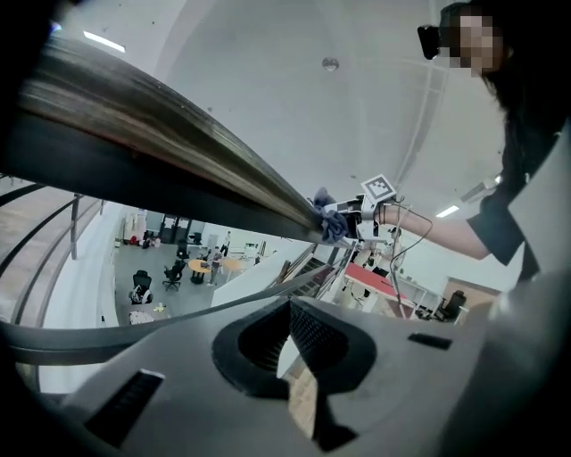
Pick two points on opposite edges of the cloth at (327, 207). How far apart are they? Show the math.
True size ≈ 16.2 cm
Opposite edges: (322, 187), (337, 240)
Size in the image = sqrt((337 - 322)^2 + (240 - 187)^2) = 55 px
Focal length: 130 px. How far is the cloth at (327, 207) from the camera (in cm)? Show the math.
Distance = focal length * true size / size in the image = 130 * 16.2 / 55 = 38.3 cm
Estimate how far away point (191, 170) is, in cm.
10.2
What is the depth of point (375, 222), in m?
0.319
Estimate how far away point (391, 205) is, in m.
0.302
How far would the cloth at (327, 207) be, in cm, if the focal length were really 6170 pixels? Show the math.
Distance = focal length * true size / size in the image = 6170 * 16.2 / 55 = 1817.3 cm
